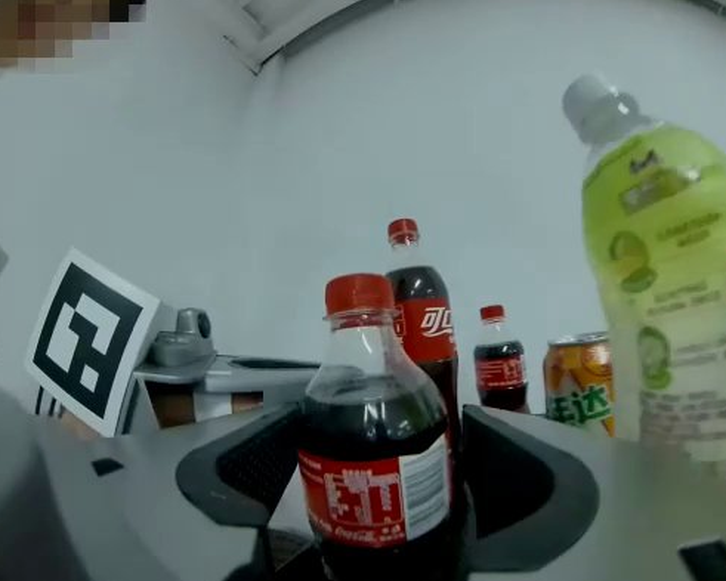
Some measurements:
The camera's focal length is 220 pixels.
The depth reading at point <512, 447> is 58 mm.
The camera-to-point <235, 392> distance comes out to 92 mm.
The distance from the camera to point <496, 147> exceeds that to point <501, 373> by 179 mm.
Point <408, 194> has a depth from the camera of 464 mm.
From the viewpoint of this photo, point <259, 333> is 587 mm away.
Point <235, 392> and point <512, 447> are 116 mm apart.
